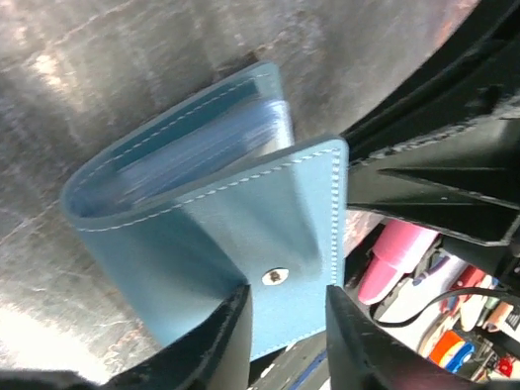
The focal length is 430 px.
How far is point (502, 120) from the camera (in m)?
0.128
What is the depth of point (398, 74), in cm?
20.9
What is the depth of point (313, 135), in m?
0.182
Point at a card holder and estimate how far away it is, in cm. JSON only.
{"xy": [204, 205], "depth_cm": 11.3}
